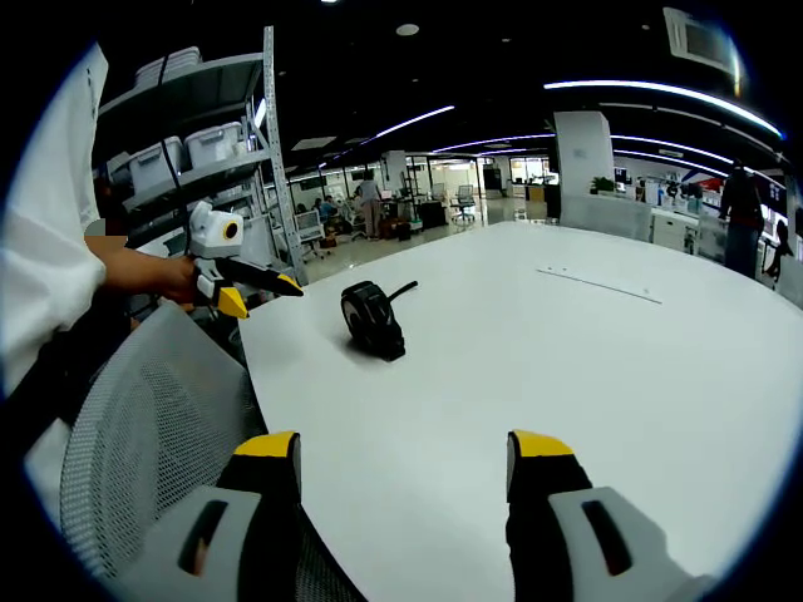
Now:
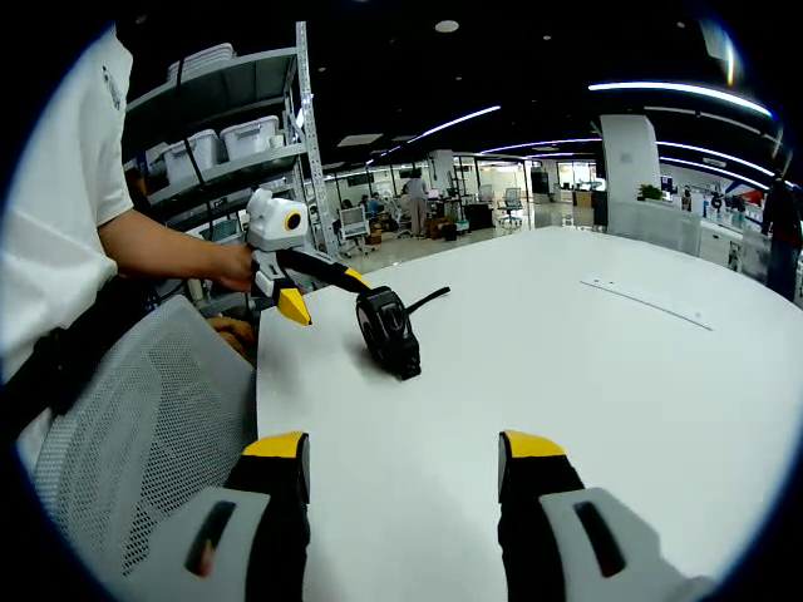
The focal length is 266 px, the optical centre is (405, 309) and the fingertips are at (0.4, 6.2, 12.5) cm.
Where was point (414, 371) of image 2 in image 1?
[399, 352]
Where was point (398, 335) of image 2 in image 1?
[383, 322]
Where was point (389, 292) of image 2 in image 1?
[372, 286]
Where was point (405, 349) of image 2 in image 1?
[390, 334]
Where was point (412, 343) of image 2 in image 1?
[395, 328]
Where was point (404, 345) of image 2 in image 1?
[389, 331]
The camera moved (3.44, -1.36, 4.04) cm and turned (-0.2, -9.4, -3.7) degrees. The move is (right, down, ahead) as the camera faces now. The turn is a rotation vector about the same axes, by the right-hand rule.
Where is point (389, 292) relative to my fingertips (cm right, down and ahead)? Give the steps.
Same point in image 1: (372, 286)
Lens distortion: small
Corrected for the turn = (372, 286) rotated by (0.2, 9.4, 3.7) degrees = (417, 285)
Parallax in x = 417 − 389 = 28 px
Pixels from centre = 417 − 405 = 12 px
Depth = (focal length × move right − pixels from centre × move ahead) ÷ parallax = (266 × 3.44 − 12 × 4.04) ÷ 28 = (915.04 − 48.48) ÷ 28 = 866.56 ÷ 28 = 30.9 cm
Right of the camera = (x − centre x) × depth ÷ focal length = (389 − 405) × 30.9 ÷ 266 = -1.9 cm
Down from the camera = (y − centre y) × depth ÷ focal length = (292 − 309) × 30.9 ÷ 266 = -2.0 cm
From the fingertips = (right, down, depth) − fingertips = (-1.9, -2.0, 30.9) − (0.4, 6.2, 12.5) = (-2.3, -8.2, 18.4) cm
Between the fingers? no
